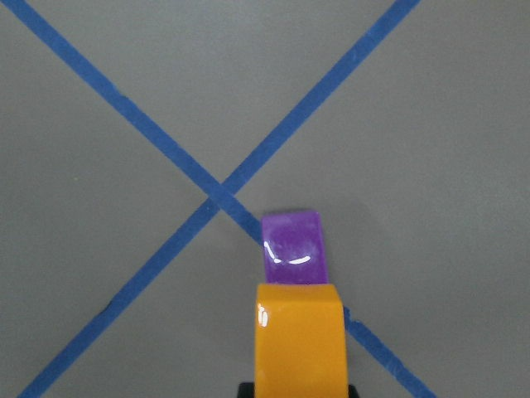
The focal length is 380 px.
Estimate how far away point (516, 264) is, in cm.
21.6
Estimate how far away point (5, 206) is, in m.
0.224
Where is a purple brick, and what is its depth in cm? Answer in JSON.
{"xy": [294, 248], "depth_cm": 19.5}
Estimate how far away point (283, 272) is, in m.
0.193
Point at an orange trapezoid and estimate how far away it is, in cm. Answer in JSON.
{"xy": [299, 340], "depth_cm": 14.1}
